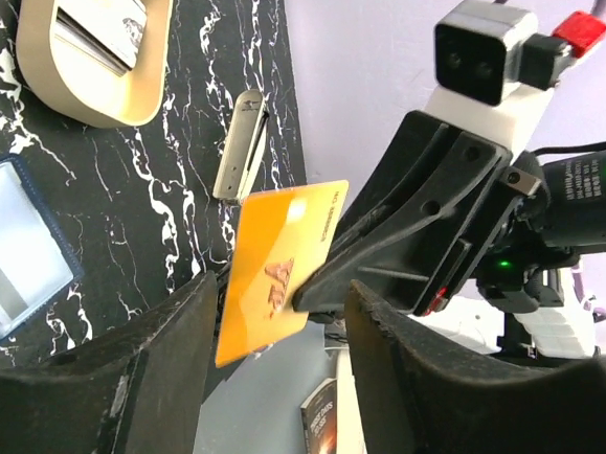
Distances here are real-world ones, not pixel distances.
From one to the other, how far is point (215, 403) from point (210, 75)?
0.39 m

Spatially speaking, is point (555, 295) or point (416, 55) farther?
point (416, 55)

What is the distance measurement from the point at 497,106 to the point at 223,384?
43.9 centimetres

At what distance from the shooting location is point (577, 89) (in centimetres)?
59.4

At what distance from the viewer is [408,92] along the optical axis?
0.68m

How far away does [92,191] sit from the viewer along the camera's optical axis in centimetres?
32.4

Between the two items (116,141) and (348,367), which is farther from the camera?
(348,367)

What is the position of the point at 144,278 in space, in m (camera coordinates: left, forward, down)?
(0.149, 0.380, 0.049)

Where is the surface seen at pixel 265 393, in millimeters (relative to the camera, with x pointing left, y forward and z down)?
(57, 615, 253)

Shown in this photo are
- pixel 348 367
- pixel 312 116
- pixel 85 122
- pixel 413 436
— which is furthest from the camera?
pixel 348 367

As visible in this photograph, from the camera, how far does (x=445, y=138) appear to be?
22.1cm

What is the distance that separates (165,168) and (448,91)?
0.912 feet

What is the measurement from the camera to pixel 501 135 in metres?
0.21

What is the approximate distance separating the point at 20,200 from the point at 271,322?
198 mm

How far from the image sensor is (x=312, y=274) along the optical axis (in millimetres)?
189

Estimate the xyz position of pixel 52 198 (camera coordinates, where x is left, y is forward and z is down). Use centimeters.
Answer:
(18.4, 29.2, -2.1)

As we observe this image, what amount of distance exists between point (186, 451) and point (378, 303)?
62 millimetres

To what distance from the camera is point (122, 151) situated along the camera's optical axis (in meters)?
0.35

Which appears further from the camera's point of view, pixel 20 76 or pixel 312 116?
pixel 312 116

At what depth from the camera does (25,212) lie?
26.4 centimetres

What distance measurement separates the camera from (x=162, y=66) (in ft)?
1.10

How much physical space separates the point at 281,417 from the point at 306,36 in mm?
639

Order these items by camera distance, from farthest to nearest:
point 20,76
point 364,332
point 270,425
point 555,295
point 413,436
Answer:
point 270,425 > point 555,295 > point 20,76 > point 364,332 > point 413,436
